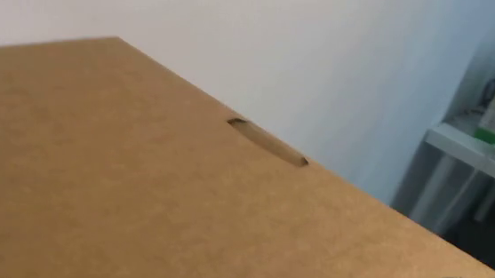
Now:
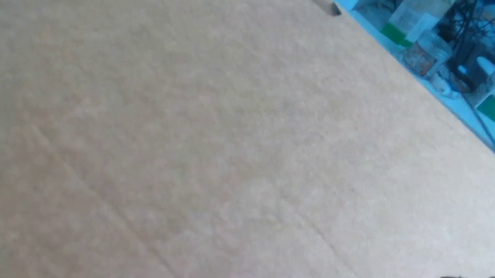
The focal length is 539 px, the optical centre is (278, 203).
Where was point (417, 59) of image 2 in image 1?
out of view
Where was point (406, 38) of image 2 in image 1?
out of view
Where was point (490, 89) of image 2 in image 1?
out of view
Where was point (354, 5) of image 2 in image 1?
[442, 118]
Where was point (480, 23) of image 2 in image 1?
out of view
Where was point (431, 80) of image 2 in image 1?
out of view
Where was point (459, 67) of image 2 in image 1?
out of view
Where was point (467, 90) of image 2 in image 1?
out of view
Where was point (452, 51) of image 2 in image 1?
out of view
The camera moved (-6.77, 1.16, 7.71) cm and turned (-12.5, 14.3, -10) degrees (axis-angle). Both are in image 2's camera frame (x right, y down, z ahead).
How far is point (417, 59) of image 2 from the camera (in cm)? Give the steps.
In image 1: out of view, so can't triangulate
Depth ~ 142.5 cm
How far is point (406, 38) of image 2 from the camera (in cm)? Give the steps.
In image 1: out of view, so can't triangulate
Depth ~ 157.7 cm
